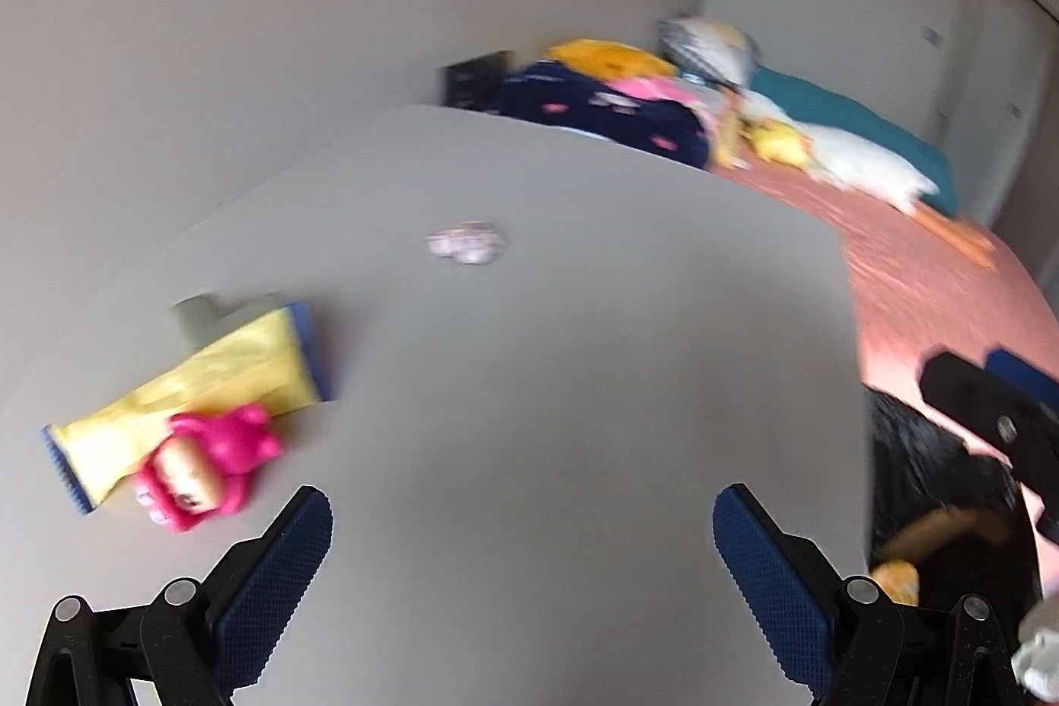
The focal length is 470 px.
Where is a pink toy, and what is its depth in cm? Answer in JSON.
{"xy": [208, 468], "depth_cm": 14.2}
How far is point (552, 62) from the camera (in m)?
0.576
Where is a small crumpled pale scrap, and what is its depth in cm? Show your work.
Location: (467, 241)
Endpoints: (427, 243), (505, 243)
Span in the image = 505 - 427 = 78 px
Real span ≈ 4.9 cm
Distance = focal length * real span / span in the image = 470 * 4.9 / 78 = 29.5 cm
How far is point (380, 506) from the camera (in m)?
0.171
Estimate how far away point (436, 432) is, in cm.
19.6
